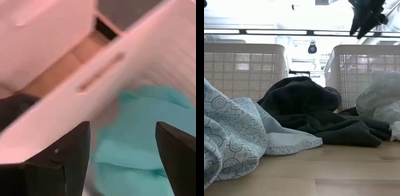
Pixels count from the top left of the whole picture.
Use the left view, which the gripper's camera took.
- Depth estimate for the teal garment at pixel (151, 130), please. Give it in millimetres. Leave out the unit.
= 282
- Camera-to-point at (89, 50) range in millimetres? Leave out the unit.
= 444
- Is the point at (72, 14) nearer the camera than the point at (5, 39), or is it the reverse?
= point at (5, 39)
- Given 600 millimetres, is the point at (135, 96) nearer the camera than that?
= Yes
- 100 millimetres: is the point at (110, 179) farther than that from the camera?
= Yes
